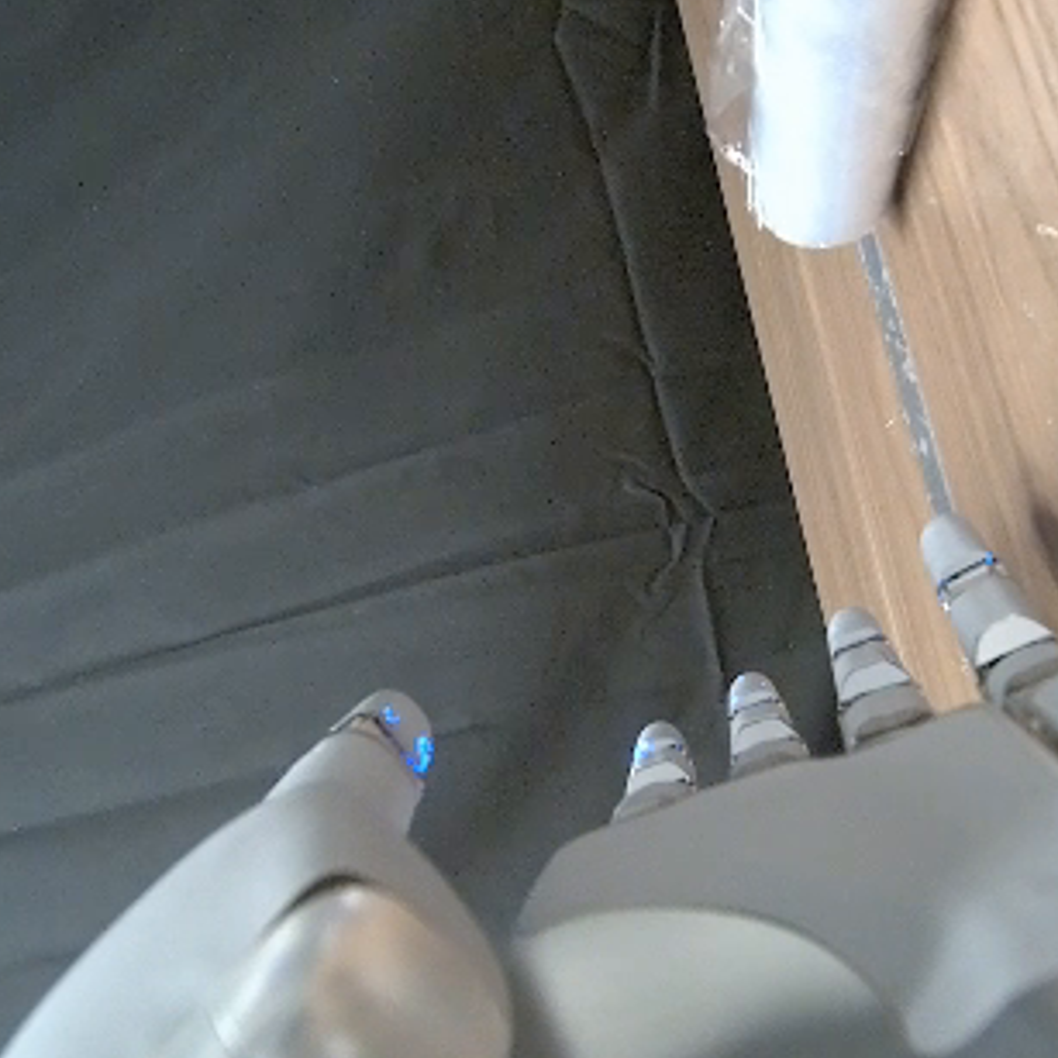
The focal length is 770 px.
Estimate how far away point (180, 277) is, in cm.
63.3
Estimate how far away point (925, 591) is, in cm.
29.4
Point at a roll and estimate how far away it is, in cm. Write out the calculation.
Location: (832, 80)
Edge pixels: (749, 93), (921, 93)
Size in the image = 921 - 749 = 172 px
Real size ≈ 4.4 cm
Distance = focal length × real size / size in the image = 770 × 4.4 / 172 = 19.7 cm
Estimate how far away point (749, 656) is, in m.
0.549
